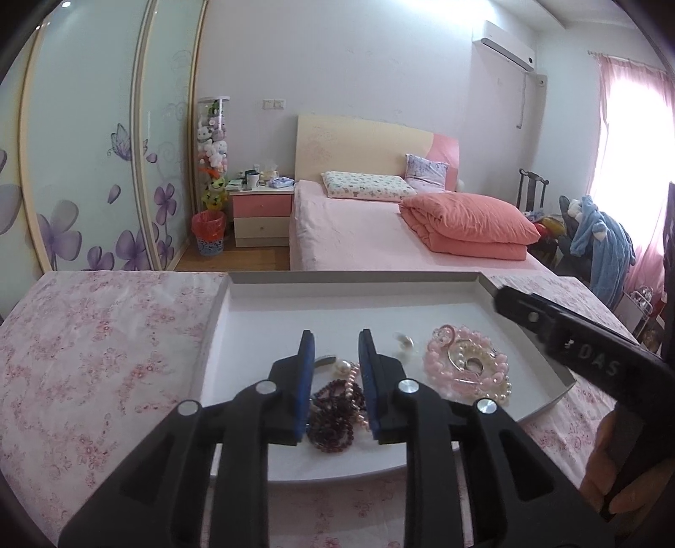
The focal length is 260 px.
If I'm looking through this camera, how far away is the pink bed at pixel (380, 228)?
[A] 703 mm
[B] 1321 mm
B

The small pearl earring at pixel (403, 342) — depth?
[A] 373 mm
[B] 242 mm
B

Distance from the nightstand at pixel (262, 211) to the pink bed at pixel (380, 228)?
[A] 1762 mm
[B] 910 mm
B

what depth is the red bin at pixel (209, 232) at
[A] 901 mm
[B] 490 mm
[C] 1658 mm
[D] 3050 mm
C

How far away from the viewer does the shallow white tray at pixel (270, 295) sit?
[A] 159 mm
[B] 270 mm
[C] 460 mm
B

